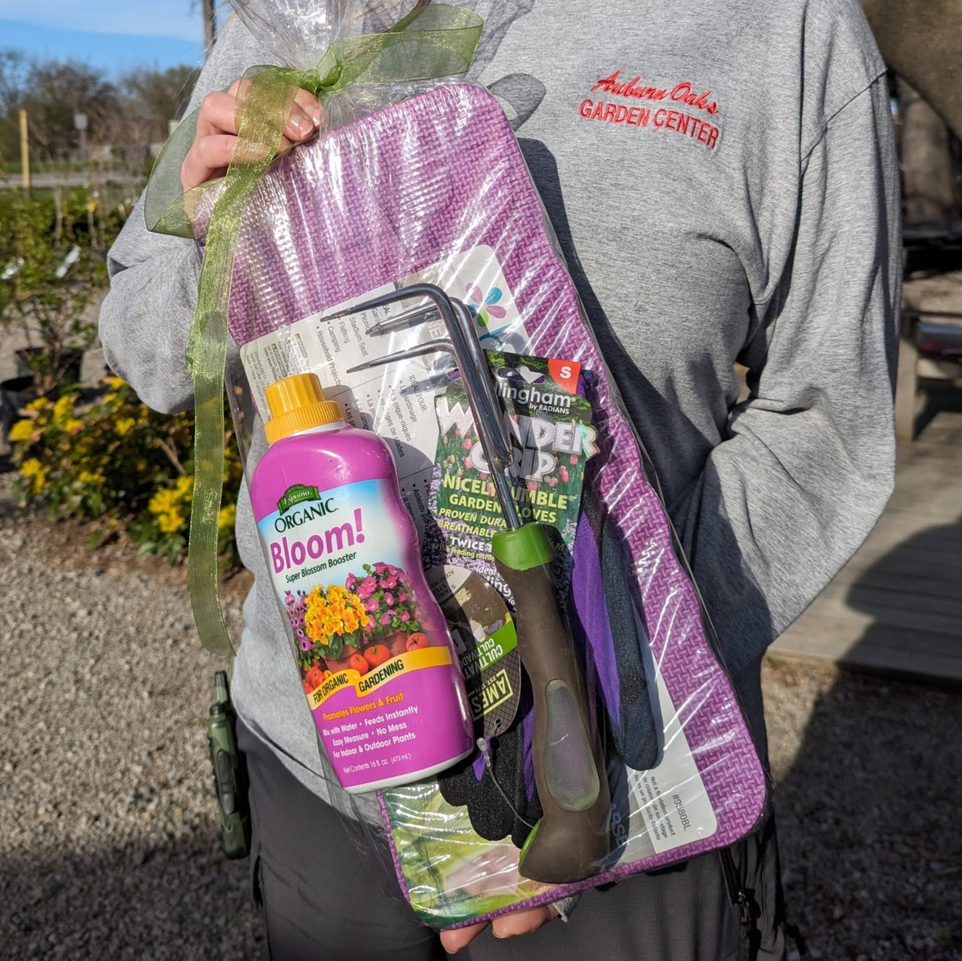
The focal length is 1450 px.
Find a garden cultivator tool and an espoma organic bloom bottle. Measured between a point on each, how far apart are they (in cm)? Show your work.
Garden cultivator tool: at (537, 621), depth ≈ 73.6 cm
Espoma organic bloom bottle: at (357, 596), depth ≈ 73.0 cm
Gap in the image plane ≈ 9.2 cm
Depth gap = 73.6 - 73.0 = 0.6 cm
Total distance = √(gap in the image plane² + depth gap²) = √(9.2² + 0.6²) = 9.2 cm
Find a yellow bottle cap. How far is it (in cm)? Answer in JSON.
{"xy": [297, 406], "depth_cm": 75.9}
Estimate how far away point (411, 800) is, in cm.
80.0
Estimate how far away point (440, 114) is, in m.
0.795
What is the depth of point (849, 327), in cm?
83.2
